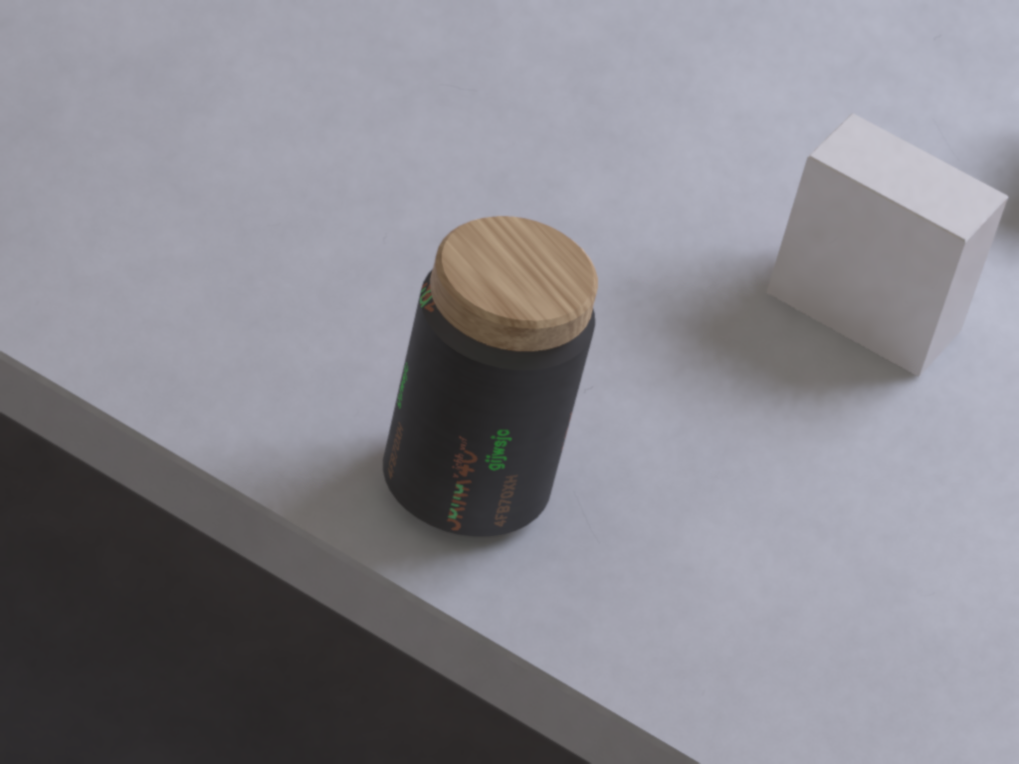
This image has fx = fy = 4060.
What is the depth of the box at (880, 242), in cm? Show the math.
Actual size ≈ 8.2 cm
Endpoints: (795, 196), (973, 292)
Apparent size = √((973 - 795)² + (292 - 196)²) = 202 px
Depth = focal length · actual size / apparent size = 4060 · 8.2 / 202 = 164.8 cm
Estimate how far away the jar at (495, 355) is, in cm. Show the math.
Actual size ≈ 12.1 cm
Endpoints: (451, 532), (529, 220)
Apparent size = √((529 - 451)² + (532 - 220)²) = 322 px
Depth = focal length · actual size / apparent size = 4060 · 12.1 / 322 = 152.6 cm
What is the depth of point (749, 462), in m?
1.568
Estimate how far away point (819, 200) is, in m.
1.600
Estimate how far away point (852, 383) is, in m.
1.612
